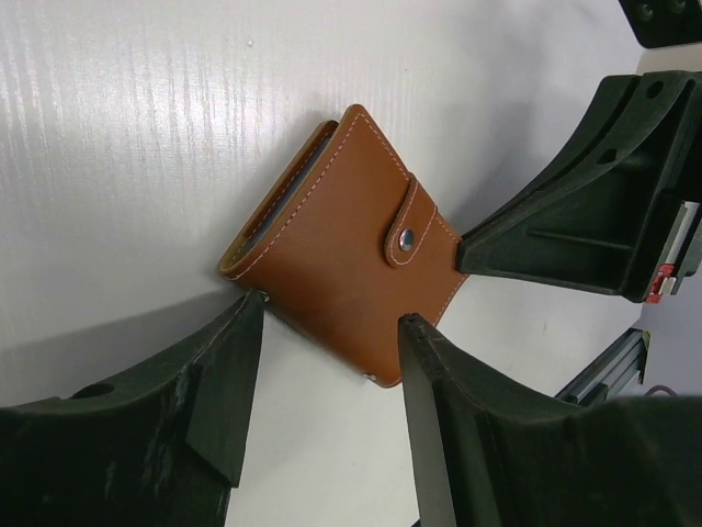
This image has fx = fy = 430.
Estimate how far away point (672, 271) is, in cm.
19.4
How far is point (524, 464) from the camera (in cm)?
4.9
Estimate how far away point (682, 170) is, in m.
0.19
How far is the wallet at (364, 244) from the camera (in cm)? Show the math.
True size ≈ 7.8 cm
Endpoints: (300, 332), (415, 176)
Size in the image = √((415 − 300)² + (332 − 176)²) = 194 px
Depth = focal length × true size ÷ size in the image = 430 × 7.8 ÷ 194 = 17.3 cm
